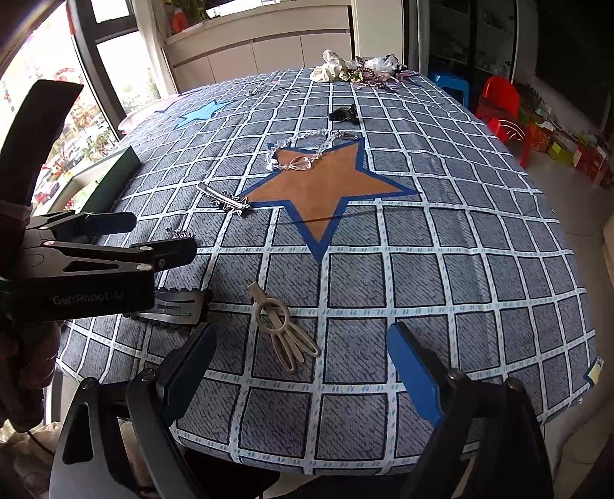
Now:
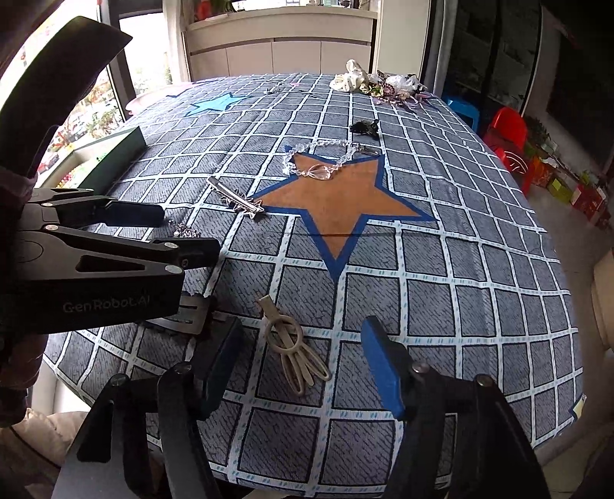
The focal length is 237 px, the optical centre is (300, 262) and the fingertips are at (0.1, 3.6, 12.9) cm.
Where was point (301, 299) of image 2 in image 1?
[287, 282]
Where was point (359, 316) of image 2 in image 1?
[343, 293]
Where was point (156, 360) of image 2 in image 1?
[164, 353]
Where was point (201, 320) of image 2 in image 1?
[197, 312]
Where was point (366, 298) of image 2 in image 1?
[350, 275]
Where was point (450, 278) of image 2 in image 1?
[436, 247]
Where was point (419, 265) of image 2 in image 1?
[403, 238]
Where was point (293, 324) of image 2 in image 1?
[281, 306]
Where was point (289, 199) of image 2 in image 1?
[273, 193]
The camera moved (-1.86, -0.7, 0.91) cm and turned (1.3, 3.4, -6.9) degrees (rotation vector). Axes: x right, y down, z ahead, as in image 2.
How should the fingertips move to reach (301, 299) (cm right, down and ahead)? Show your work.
In image 1: (287, 282)
Lens distortion: small
With the camera's turn undone = (287, 282) rotated by (-1.3, -3.4, 6.9) degrees = (270, 285)
Parallax in x = 270 − 301 = -31 px
Pixels from centre = 270 − 300 = -30 px
Depth = (focal length × move right − pixels from centre × move ahead) ÷ parallax = (237 × (-1.86) − (-30) × 0.91) ÷ (-31) = (-440.82 − (-27.3)) ÷ (-31) = -413.52 ÷ (-31) = 13.3 cm
Right of the camera = (x − centre x) × depth ÷ focal length = (301 − 300) × 13.3 ÷ 237 = 0.1 cm
Down from the camera = (y − centre y) × depth ÷ focal length = (299 − 262) × 13.3 ÷ 237 = 2.1 cm
From the fingertips = (right, down, depth) − fingertips = (0.1, 2.1, 13.3) − (0.1, 3.6, 12.9) = (0.0, -1.5, 0.4) cm
Between the fingers? maybe
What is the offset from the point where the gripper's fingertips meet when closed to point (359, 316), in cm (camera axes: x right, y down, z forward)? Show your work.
In image 1: (343, 293)
Lens distortion: small
With the camera's turn undone = (343, 293) rotated by (-1.3, -3.4, 6.9) degrees = (324, 302)
Parallax in x = 324 − 359 = -35 px
Pixels from centre = 324 − 300 = 24 px
Depth = (focal length × move right − pixels from centre × move ahead) ÷ parallax = (237 × (-1.86) − 24 × 0.91) ÷ (-35) = (-440.82 − 21.84) ÷ (-35) = -462.66 ÷ (-35) = 13.2 cm
Right of the camera ≈ 3.4 cm
Down from the camera ≈ 3.2 cm
From the fingertips = (right, down, depth) − fingertips = (3.4, 3.2, 13.2) − (0.1, 3.6, 12.9) = (3.3, -0.4, 0.3) cm
Between the fingers? maybe
